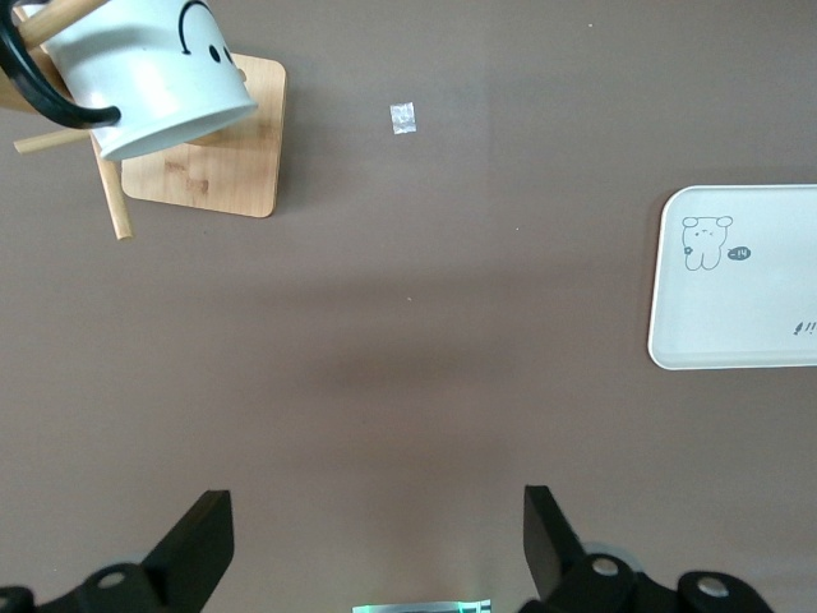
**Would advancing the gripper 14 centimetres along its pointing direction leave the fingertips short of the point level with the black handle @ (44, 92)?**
No.

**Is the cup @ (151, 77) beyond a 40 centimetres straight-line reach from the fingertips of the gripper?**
No.

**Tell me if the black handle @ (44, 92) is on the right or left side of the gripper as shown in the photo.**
left

